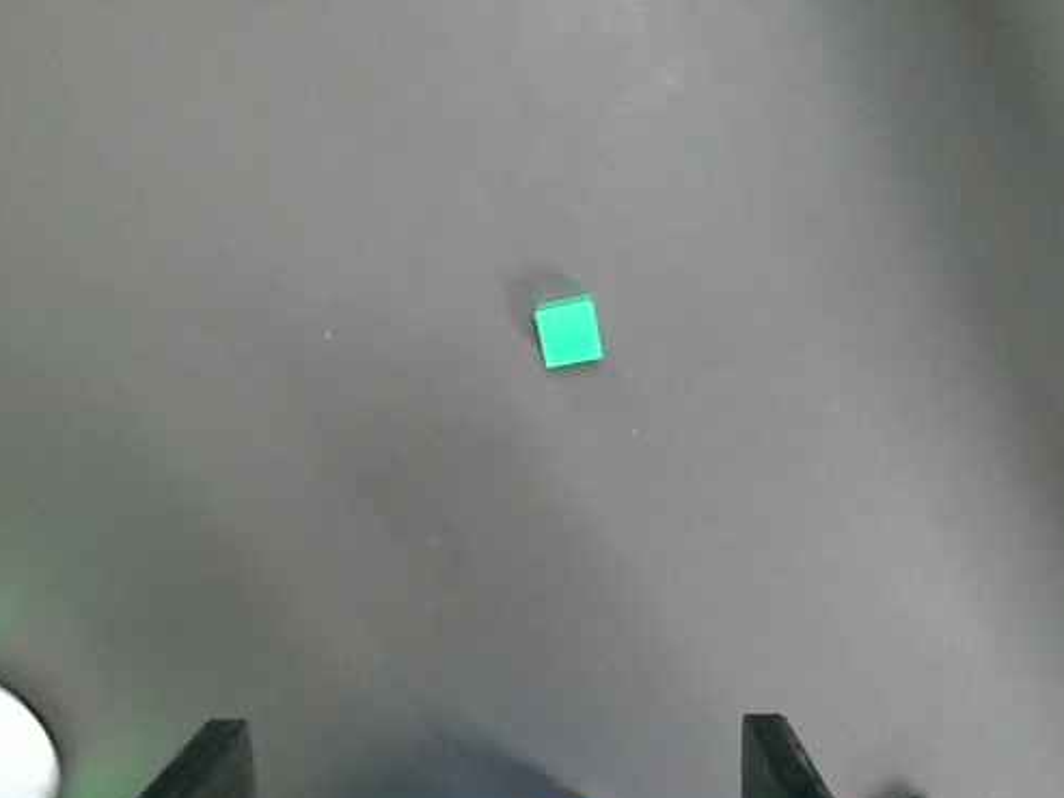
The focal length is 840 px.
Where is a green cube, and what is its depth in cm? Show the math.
Position in the image: (568, 322)
Opposite edges: (563, 301), (574, 362)
Size in pixels = sqrt((574 - 563)^2 + (362 - 301)^2) = 62 px
True size ≈ 4.0 cm
Distance from the camera = focal length * true size / size in pixels = 840 * 4.0 / 62 = 54.2 cm
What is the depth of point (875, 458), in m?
0.574
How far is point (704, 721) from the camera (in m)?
0.640
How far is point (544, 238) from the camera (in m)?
0.532
